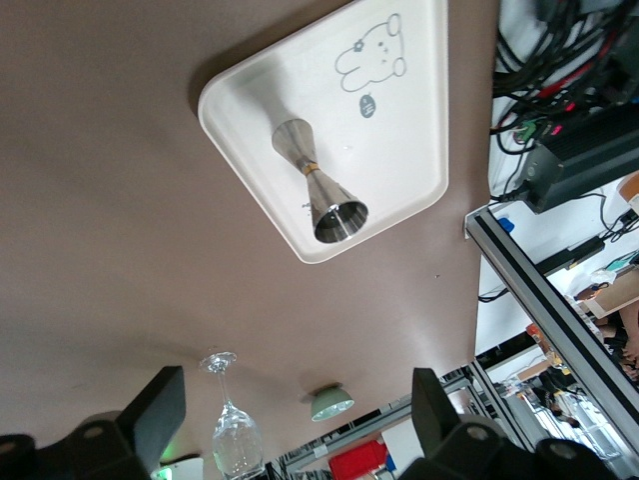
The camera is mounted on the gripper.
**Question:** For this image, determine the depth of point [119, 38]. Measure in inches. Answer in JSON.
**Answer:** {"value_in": 9.9}

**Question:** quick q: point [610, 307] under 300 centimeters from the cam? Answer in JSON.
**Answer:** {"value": true}

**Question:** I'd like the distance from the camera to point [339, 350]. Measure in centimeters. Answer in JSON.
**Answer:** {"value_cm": 90.2}

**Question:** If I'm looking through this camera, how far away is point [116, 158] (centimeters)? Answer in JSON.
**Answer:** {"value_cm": 31.6}

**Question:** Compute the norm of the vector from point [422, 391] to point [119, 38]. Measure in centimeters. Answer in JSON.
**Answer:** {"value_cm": 27.7}

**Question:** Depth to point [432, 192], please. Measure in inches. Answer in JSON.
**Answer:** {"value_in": 20.7}

